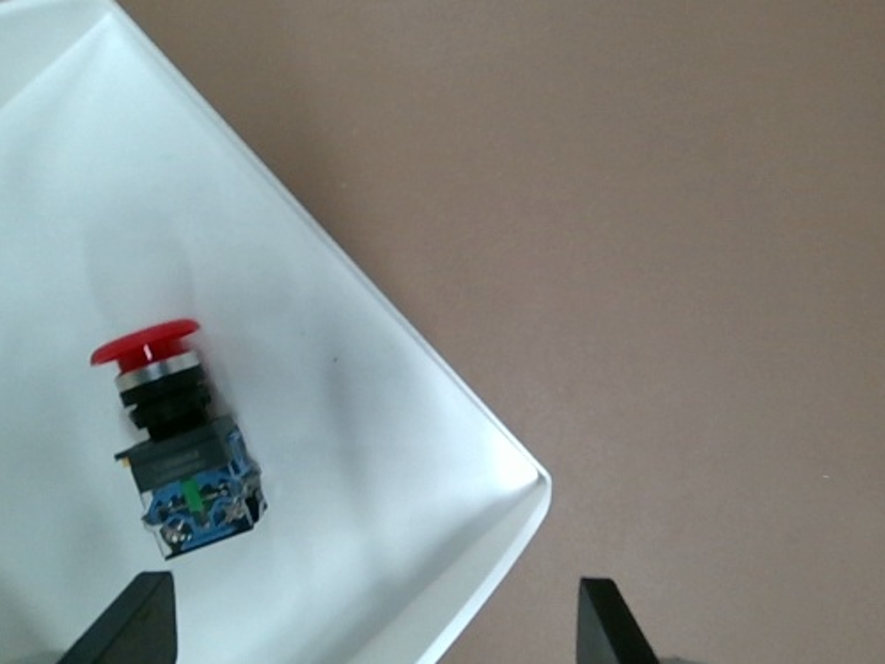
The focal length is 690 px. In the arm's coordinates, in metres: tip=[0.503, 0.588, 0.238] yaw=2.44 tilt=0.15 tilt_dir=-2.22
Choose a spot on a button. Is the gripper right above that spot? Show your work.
Button: pixel (172, 432)
Where the gripper would land: (400, 508)
Error right in the picture ~ -0.077 m
Error up in the picture ~ 0.032 m
Picture right, in the arm's axes = (cos(yaw), sin(yaw)) = (cos(2.44), sin(2.44)) = (-0.764, 0.645)
Picture up, in the arm's axes = (-sin(yaw), cos(yaw)) = (-0.645, -0.764)
Move = error right * picture right + error up * picture up = -0.077 * (-0.764, 0.645) + 0.032 * (-0.645, -0.764) = (0.038, -0.074) m
New position = tip + move = (0.503, 0.588) + (0.038, -0.074) = (0.541, 0.514) m
Length of the move = sqrt(0.038**2 + (-0.074)**2) = 0.083 m
Lined up (within 0.02 m)? 0.083 >= 0.02, so no
